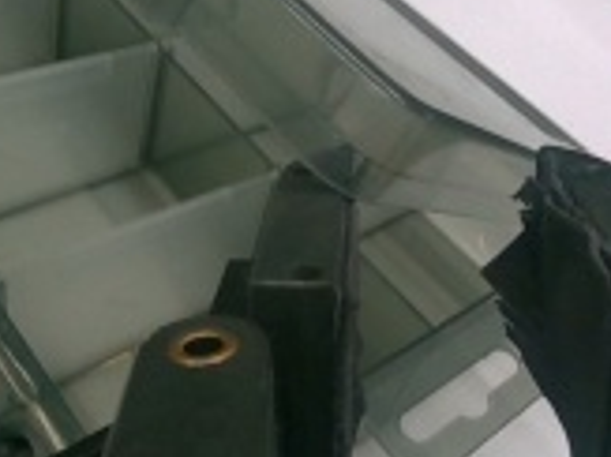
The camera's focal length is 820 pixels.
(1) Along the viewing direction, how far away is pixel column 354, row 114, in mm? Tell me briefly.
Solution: Pixel column 354, row 114 appears at a camera distance of 92 millimeters.
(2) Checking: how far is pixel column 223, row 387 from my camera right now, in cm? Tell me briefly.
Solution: Measured from the camera, pixel column 223, row 387 is 6.4 centimeters away.
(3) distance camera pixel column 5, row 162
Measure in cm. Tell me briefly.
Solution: Pixel column 5, row 162 lies at roughly 19.1 centimeters from the camera.
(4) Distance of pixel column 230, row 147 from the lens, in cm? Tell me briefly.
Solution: Measured from the camera, pixel column 230, row 147 is 18.9 centimeters away.
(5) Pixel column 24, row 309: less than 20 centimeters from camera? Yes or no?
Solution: Yes.
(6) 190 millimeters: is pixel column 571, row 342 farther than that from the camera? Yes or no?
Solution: No.
